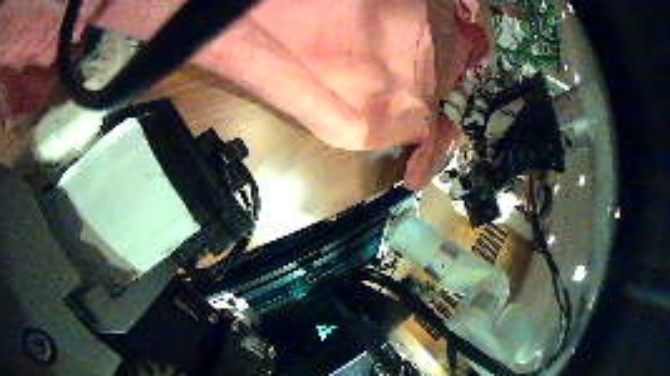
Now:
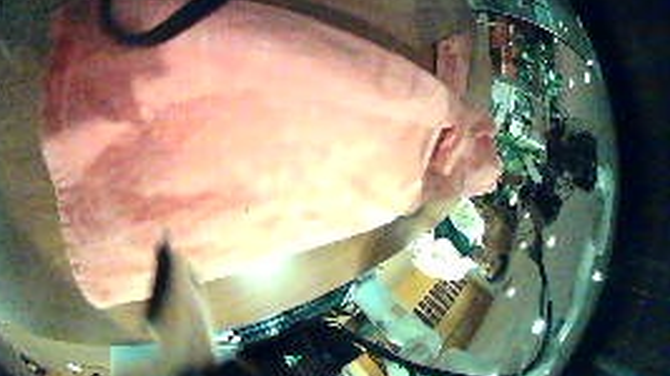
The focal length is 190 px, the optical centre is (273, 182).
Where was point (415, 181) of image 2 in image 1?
[408, 7]
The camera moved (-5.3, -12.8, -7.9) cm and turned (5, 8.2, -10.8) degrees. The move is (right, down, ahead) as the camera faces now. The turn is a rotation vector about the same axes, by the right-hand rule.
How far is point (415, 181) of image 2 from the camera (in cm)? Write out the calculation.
Match in image 1: (408, 7)
Lens distortion: too large to triangulate
Depth by eye ≈ 21.8 cm
